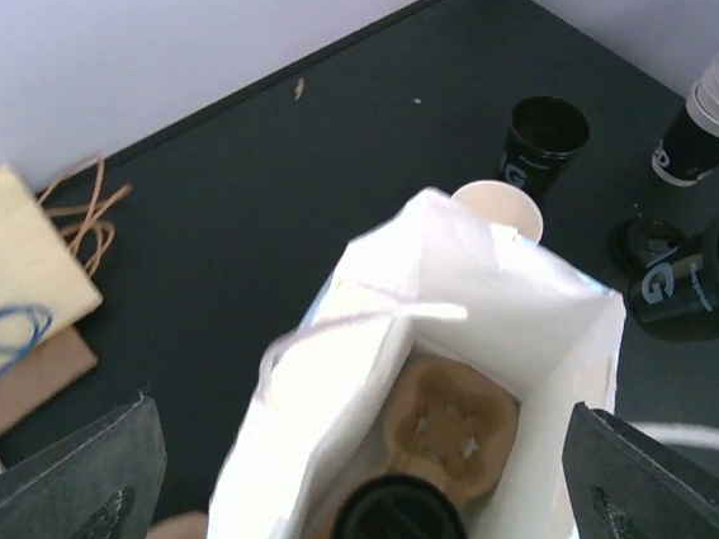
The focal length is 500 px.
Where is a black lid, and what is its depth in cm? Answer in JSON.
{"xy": [398, 519], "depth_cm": 31.1}
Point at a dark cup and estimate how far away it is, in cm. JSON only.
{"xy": [550, 131], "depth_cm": 57.0}
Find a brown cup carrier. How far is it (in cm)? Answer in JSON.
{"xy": [452, 420], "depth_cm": 46.2}
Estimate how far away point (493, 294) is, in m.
0.31
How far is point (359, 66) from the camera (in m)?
0.70
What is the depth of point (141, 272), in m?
0.53
